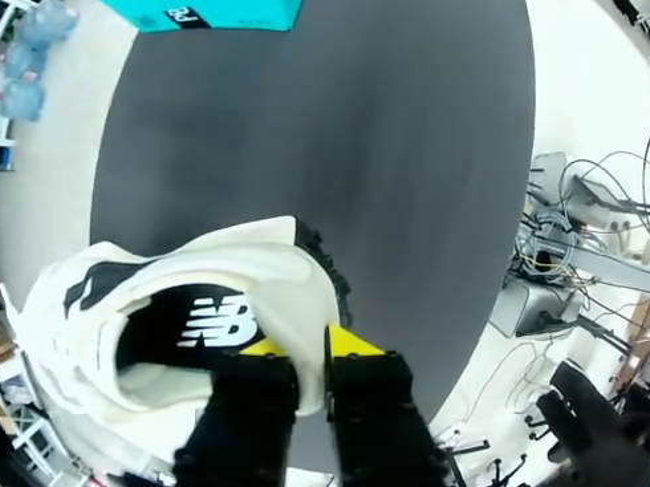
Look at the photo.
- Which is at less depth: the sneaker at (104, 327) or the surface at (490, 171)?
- the sneaker at (104, 327)
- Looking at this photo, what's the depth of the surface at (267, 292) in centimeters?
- 10.7 cm
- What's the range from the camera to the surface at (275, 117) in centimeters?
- 34.2 cm
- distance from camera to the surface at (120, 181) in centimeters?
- 35.9 cm
